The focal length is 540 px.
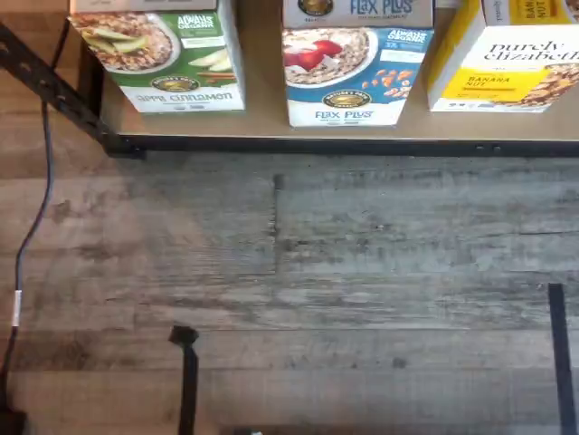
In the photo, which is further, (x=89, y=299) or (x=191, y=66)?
(x=89, y=299)

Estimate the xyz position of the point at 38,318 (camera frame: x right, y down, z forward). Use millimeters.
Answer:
(-330, 116, 700)

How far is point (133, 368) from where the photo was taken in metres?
0.687

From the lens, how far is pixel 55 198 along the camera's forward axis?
721 millimetres

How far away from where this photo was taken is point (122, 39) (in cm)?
47.9

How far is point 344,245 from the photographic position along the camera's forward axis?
697 millimetres

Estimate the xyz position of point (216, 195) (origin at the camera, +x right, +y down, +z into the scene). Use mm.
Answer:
(-105, -42, 712)

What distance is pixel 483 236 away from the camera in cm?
69.4

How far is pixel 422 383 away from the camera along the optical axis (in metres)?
0.671

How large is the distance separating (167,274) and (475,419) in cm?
41.9

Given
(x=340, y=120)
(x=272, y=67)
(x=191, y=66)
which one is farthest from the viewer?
(x=272, y=67)

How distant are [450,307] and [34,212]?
55.0 cm

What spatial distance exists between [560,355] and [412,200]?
25.9 cm

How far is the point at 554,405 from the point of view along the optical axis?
66.4 centimetres

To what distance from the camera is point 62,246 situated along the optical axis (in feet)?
2.334

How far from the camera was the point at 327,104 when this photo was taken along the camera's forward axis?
567 millimetres

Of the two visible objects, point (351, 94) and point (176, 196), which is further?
point (176, 196)

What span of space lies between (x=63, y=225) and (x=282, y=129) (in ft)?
1.041

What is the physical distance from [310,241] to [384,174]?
0.130m

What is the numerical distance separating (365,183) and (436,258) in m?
0.131

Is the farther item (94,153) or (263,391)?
(94,153)

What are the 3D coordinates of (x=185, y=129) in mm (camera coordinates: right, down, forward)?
(-132, -115, 643)

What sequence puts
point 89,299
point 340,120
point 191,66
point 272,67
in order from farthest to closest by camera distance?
point 89,299, point 272,67, point 340,120, point 191,66
